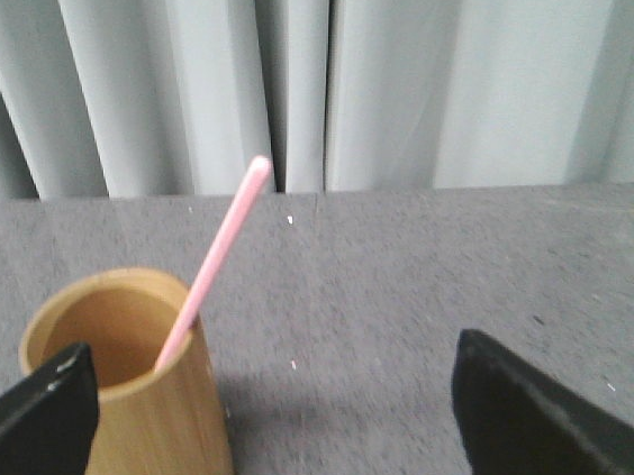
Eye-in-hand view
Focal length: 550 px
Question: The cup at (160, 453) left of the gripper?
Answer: Yes

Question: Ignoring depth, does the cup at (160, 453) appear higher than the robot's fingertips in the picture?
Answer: No.

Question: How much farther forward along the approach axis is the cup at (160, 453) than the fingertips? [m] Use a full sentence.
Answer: To be level with the cup at (160, 453), the gripper must still advance 0.096 m.

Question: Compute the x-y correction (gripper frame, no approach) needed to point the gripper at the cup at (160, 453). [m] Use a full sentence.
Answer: In the gripper frame, pointing the fingers straight at the cup at (160, 453) calls for a shift of 0.052 m to the left and 0.109 m down.

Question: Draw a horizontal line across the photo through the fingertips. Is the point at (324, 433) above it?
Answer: No.

